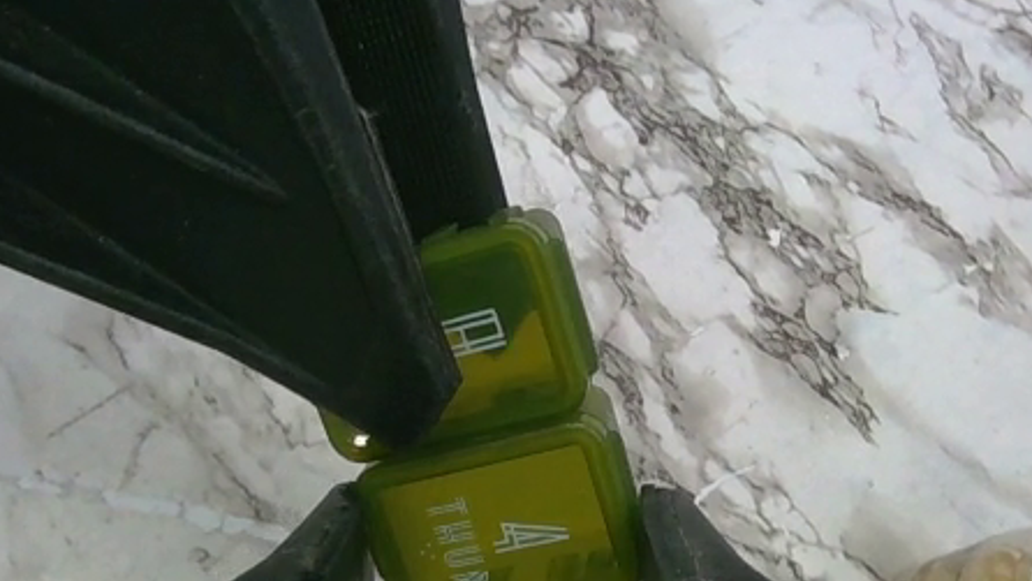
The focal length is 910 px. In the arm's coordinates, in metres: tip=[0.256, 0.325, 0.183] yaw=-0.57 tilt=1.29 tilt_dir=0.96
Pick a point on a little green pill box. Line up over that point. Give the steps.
Little green pill box: at (500, 526)
Spot straight below the gripper: (513, 502)
Gap right in the image ≈ -0.004 m
Gap up in the image ≈ -0.007 m
Image right, in the arm's axes = (cos(yaw), sin(yaw)) = (cos(-0.57), sin(-0.57)) = (0.842, -0.540)
Image up, in the arm's axes = (-sin(yaw), cos(yaw)) = (0.540, 0.842)
Move = gap right × image right + gap up × image up = -0.004 × (0.842, -0.540) + (-0.007) × (0.540, 0.842) = (-0.007, -0.004) m
New position = tip + move = (0.256, 0.325) + (-0.007, -0.004) = (0.249, 0.321) m
Distance to move = √((-0.007)² + (-0.004)²) = 0.008 m
Lined up already (within 0.02 m)? 0.008 < 0.02, so yes
